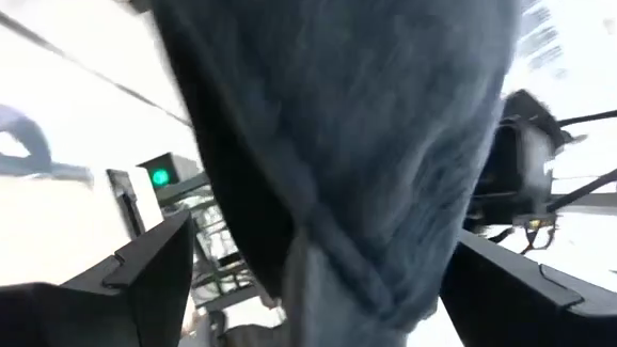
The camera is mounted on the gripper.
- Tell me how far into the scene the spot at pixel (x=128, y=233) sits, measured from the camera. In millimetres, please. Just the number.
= 600
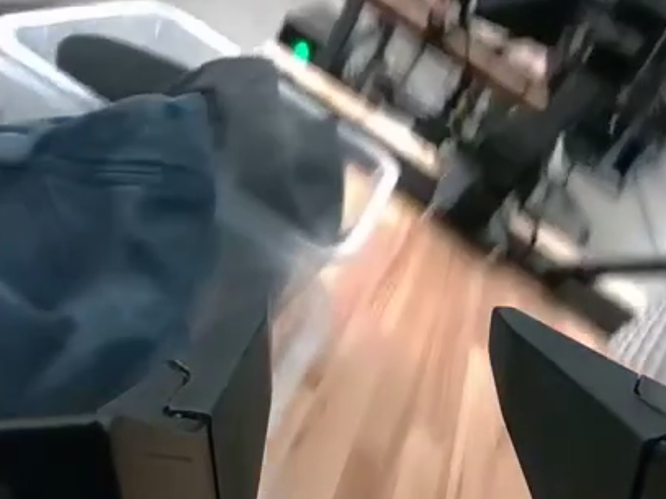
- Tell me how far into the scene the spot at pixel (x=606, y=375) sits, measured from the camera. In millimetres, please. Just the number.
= 73
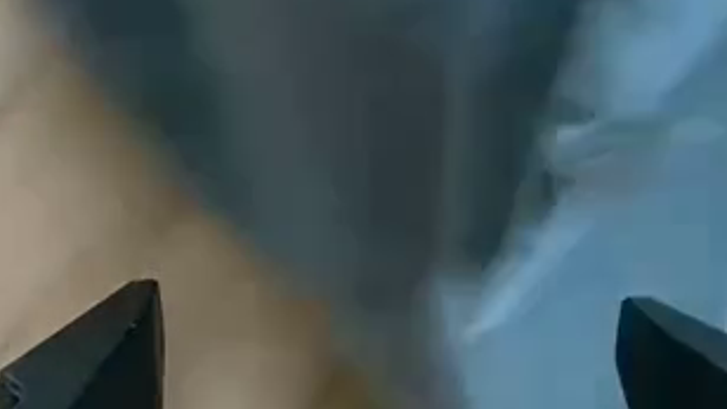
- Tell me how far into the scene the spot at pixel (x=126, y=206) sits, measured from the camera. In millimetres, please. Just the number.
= 121
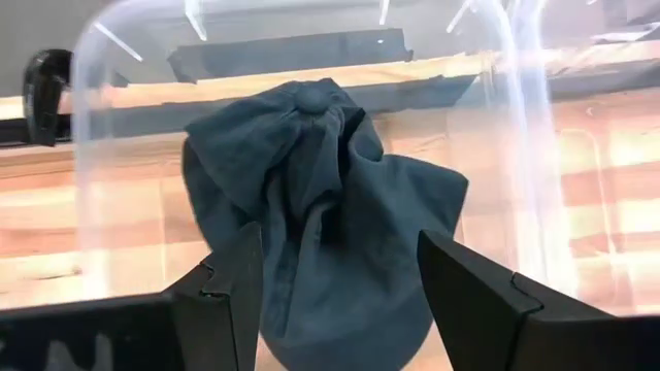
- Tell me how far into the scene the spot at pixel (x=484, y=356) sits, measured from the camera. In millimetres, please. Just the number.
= 71
